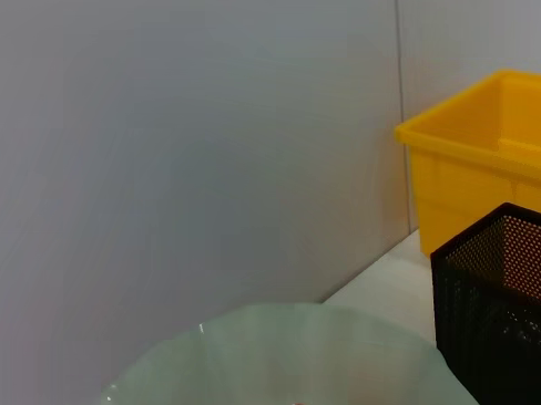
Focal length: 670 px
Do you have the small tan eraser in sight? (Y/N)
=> N
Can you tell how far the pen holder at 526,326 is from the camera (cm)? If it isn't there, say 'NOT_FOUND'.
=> 34.1 cm
